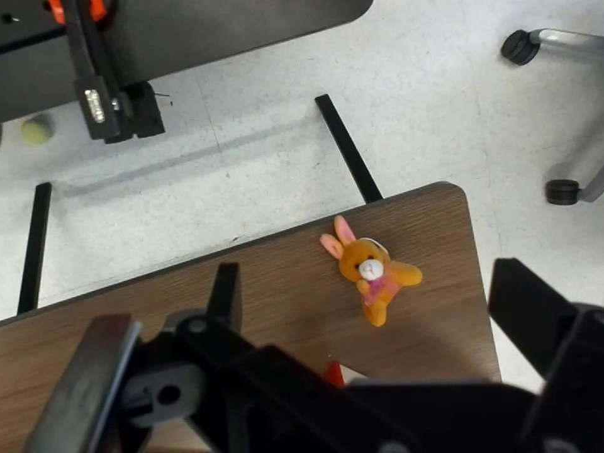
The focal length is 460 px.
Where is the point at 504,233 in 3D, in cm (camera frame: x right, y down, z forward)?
(55.4, 2.0, 128.1)

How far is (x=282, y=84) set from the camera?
1083 millimetres

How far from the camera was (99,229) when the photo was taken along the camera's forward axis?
1.105m

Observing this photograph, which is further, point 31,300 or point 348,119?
point 348,119

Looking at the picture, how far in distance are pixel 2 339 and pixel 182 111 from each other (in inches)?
30.02

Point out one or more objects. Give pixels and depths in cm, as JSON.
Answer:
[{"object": "brown toy", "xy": [371, 272], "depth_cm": 36.8}]

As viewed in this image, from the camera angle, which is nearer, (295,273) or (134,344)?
(134,344)

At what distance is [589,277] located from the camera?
1345mm

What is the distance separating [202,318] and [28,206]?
1.131 m

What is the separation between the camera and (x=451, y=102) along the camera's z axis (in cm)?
115.7

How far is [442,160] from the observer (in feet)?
3.930

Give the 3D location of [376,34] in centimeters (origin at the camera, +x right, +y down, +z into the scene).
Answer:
(17.3, -44.9, 108.4)

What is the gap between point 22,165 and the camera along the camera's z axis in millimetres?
1037

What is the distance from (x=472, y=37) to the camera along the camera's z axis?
1116mm

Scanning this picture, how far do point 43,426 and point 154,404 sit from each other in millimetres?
34

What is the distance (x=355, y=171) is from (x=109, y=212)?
1.948 feet

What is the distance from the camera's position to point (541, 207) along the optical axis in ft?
4.173
